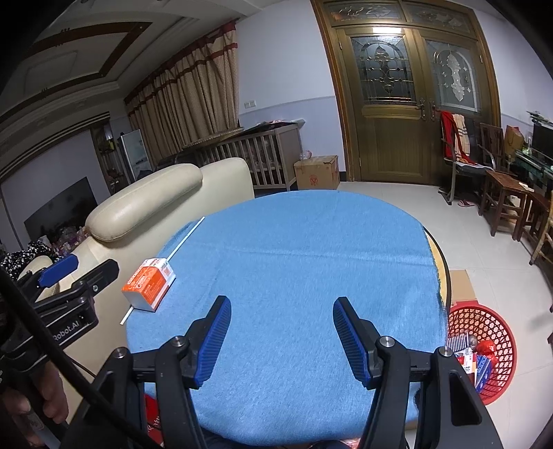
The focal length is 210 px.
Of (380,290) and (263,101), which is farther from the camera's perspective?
(263,101)

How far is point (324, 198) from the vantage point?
0.79 metres

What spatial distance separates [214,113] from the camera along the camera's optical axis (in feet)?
9.01

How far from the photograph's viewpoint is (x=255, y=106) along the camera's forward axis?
2529 mm

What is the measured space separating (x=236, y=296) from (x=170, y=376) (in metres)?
0.41

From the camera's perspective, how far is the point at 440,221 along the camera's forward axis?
153.5 cm

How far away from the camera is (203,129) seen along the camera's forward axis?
9.732 ft

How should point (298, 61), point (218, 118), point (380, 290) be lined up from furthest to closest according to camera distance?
point (218, 118)
point (298, 61)
point (380, 290)

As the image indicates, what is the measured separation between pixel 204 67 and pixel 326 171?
2486 mm

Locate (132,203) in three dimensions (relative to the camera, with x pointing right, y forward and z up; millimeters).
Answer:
(-499, 583, 130)

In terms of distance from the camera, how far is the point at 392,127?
2.05 metres

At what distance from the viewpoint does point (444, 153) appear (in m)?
1.85

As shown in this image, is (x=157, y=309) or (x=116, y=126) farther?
(x=116, y=126)

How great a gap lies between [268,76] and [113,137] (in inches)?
132.56

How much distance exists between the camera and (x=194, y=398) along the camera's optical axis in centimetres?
26.3

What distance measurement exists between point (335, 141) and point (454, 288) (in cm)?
240.9

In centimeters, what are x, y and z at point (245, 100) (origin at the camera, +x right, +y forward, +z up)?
(-49.5, 251.2, 201.3)
